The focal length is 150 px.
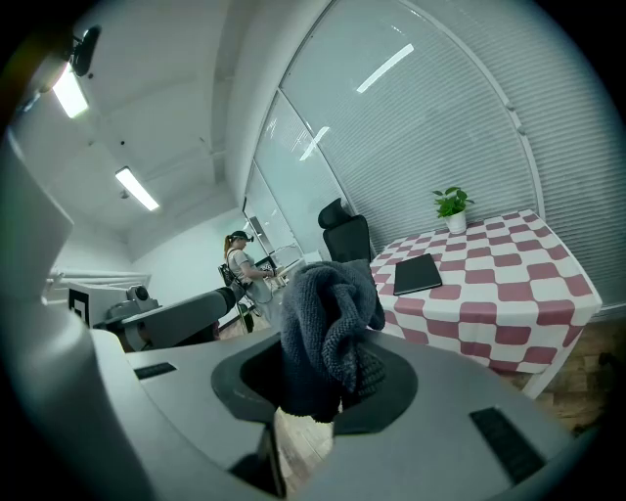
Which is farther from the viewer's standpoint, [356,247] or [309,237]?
[309,237]

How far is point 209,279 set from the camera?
3.008 metres

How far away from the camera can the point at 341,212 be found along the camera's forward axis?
101.0cm

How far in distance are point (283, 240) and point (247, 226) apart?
1751mm

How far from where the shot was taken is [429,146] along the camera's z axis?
528mm

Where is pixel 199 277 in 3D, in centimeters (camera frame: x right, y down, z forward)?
(-268.4, 63.3, 290.1)

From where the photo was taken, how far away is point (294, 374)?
0.237 feet

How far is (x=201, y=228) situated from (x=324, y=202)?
333.9cm

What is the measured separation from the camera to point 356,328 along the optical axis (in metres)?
0.080

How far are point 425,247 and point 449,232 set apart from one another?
6.33 inches

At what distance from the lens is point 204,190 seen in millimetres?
3138

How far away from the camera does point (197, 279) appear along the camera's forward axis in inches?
113.19

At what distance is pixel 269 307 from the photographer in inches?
66.76

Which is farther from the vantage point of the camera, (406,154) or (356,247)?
(356,247)

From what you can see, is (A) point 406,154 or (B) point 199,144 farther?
(B) point 199,144

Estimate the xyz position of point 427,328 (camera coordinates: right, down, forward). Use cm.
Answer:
(31.0, 21.3, 31.5)

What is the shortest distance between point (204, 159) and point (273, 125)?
217.5 cm

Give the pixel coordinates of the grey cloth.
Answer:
(328,322)
